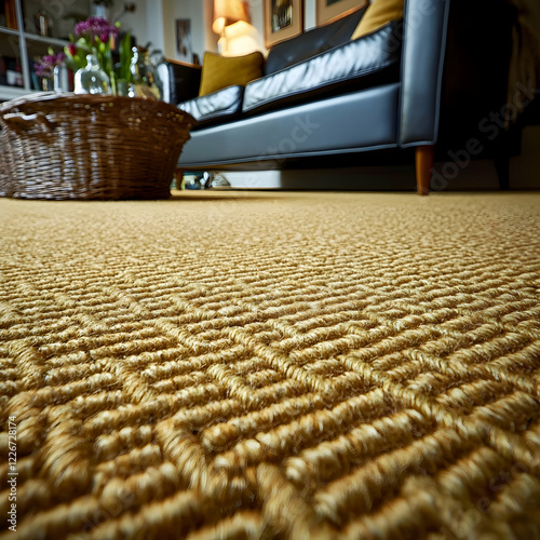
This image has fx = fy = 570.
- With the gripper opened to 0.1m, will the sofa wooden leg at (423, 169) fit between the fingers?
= Yes.
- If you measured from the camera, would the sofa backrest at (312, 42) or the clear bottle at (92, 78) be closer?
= clear bottle
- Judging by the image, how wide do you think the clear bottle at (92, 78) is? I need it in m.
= 0.11
